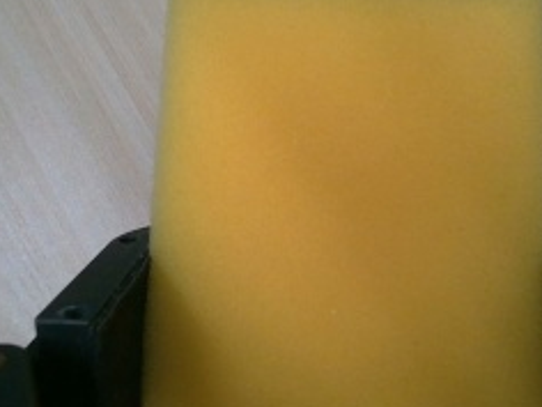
Estimate how far from the lens the surface at (442,214) is. about 7.8 cm
Depth of the yellow sponge @ (354,242) from the viewer? about 7.8 cm
More than 7 cm between the camera and the surface at (17,265)? yep
What distance separates the surface at (226,166) from the camera? about 8.0 cm
From where this photo was taken, how far away is the surface at (152,290)? about 8.0 cm
Estimate the distance from the camera to the surface at (251,240). about 7.9 cm
what is distance of the surface at (540,37) to the camera about 8.1 cm
How far does the camera sit from the surface at (497,185)? about 7.8 cm
